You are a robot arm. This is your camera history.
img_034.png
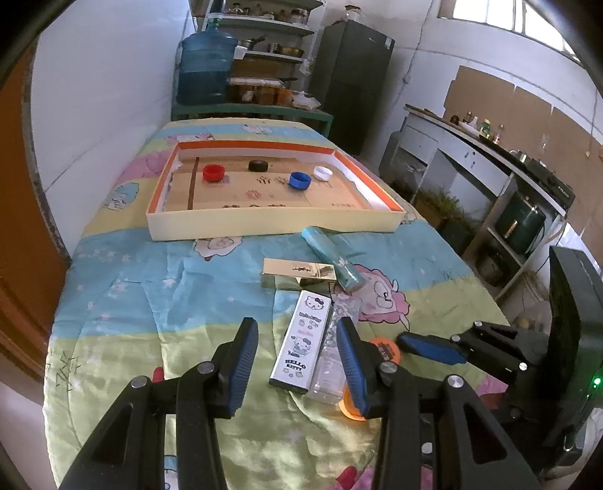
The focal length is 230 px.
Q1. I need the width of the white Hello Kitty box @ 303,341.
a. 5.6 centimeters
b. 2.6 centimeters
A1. b

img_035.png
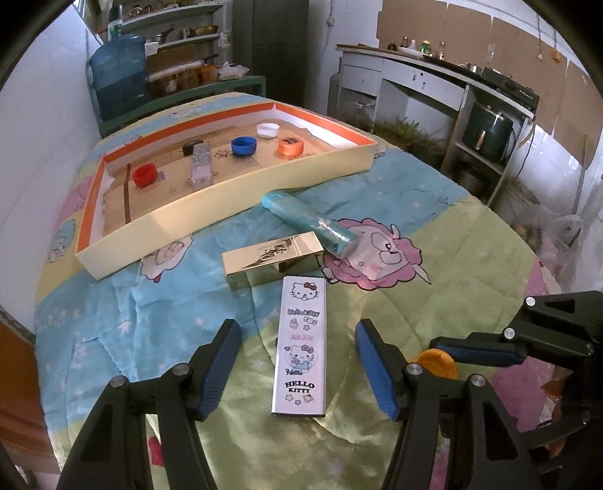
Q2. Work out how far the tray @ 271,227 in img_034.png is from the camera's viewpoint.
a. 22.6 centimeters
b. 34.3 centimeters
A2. a

